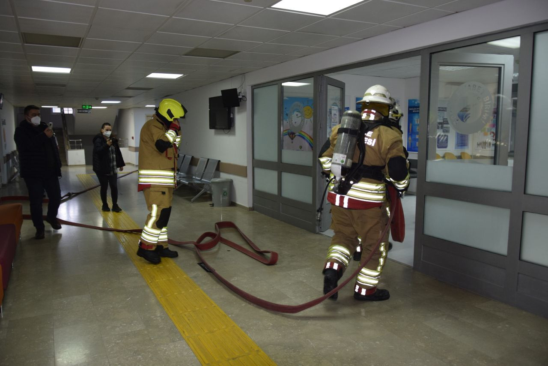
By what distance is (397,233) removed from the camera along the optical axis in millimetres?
3641

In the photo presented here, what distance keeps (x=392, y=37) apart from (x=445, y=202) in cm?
185

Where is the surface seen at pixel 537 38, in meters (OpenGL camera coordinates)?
(2.06, 1.13, -3.05)

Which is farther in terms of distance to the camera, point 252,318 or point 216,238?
point 216,238

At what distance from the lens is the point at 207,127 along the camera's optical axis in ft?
31.1

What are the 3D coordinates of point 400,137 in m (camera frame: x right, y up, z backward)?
(1.04, 0.38, -3.22)

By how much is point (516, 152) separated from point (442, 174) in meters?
0.76

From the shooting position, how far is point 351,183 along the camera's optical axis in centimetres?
329

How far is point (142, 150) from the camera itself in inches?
168

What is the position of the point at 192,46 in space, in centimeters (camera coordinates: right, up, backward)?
(-107, 177, -509)

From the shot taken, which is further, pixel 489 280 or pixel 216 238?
pixel 216 238

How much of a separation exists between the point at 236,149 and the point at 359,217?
5037mm

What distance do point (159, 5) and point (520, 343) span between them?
3872mm

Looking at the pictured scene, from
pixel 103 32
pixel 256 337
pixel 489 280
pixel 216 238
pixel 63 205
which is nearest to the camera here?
pixel 256 337

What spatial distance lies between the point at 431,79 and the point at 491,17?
2.58 feet

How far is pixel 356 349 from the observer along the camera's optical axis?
2646mm

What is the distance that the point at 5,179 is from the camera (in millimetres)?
10570

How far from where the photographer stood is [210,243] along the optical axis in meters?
5.02

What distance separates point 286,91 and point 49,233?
419cm

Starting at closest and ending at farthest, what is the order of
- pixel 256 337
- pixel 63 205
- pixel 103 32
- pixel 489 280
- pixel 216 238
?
pixel 256 337, pixel 489 280, pixel 103 32, pixel 216 238, pixel 63 205

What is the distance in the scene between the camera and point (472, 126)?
364 cm

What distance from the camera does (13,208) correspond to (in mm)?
4594

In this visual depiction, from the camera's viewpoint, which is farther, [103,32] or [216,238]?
[216,238]
